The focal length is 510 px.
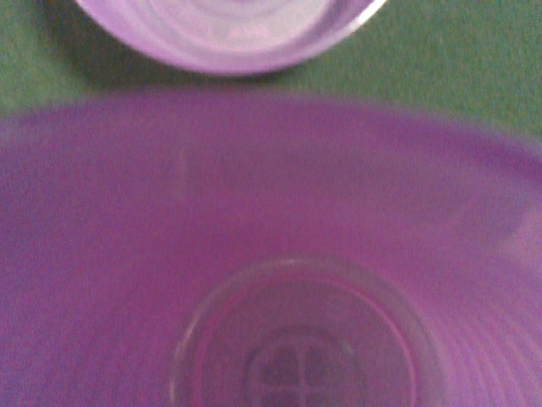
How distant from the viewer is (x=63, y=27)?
0.649 ft

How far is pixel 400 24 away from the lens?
0.196 m

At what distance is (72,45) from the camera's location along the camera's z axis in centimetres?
19.8

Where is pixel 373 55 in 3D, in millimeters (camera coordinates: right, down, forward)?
(38, -56, 196)

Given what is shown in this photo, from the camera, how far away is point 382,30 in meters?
0.196

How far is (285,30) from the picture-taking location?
0.193 metres

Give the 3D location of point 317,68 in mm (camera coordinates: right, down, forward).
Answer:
(17, -52, 197)

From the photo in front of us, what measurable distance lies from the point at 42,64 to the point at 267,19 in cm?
8.7

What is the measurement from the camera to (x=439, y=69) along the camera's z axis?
0.196 metres

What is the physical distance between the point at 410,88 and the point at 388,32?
23 millimetres

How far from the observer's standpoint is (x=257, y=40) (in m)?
0.193

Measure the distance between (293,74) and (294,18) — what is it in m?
0.020

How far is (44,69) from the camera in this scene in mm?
198

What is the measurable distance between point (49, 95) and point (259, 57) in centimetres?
8.1

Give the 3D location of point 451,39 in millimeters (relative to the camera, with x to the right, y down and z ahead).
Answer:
(68, -62, 196)

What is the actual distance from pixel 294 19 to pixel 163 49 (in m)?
0.051

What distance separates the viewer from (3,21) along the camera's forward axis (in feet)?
0.650

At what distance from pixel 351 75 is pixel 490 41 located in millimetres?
54
